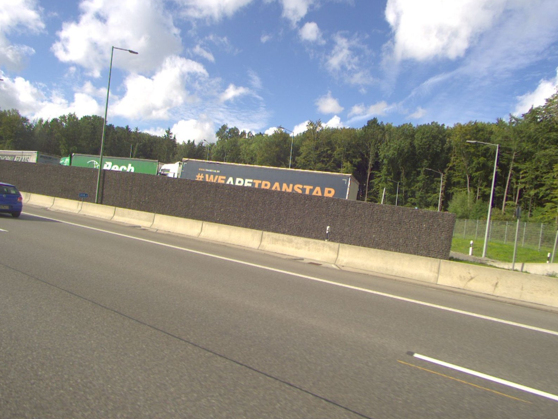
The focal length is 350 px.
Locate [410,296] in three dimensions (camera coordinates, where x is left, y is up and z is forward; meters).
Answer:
(-3.32, -2.11, 8.72)

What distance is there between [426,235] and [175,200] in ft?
52.7

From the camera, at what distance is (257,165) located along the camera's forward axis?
24.7 meters

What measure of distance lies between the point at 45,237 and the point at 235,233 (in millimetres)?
7151

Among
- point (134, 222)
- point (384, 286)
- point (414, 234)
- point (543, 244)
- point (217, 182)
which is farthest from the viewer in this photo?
point (543, 244)

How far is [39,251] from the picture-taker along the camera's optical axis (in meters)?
8.20

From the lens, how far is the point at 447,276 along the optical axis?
36.0 ft

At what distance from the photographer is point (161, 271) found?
777cm

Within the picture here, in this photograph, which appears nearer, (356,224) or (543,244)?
(356,224)

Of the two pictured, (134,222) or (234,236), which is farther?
(134,222)

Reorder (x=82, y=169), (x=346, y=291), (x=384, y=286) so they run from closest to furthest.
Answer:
(x=346, y=291)
(x=384, y=286)
(x=82, y=169)

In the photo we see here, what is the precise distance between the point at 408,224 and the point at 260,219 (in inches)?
339

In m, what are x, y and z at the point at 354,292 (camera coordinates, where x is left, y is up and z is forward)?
(-1.79, -1.89, 8.16)

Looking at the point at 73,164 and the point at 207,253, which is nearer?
the point at 207,253

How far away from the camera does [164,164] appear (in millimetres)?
30568

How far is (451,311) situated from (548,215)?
72.0 meters

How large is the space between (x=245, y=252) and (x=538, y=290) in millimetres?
9441

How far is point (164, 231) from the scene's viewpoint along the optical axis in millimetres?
17736

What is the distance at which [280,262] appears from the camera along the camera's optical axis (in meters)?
12.0

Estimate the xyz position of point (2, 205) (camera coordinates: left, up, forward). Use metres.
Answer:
(10.23, 0.12, 13.04)

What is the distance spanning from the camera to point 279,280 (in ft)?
27.6

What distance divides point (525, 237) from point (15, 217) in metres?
38.5

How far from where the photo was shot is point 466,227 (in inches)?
1663
